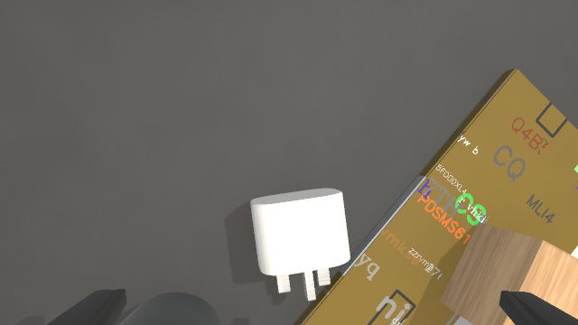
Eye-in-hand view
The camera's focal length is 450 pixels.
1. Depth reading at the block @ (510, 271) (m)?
0.215
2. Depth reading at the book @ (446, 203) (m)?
0.255
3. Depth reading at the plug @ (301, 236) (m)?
0.214
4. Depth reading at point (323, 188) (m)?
0.254
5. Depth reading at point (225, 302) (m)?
0.247
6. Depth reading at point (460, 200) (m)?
0.256
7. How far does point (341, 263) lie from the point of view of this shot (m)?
0.219
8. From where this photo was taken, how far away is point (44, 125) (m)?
0.231
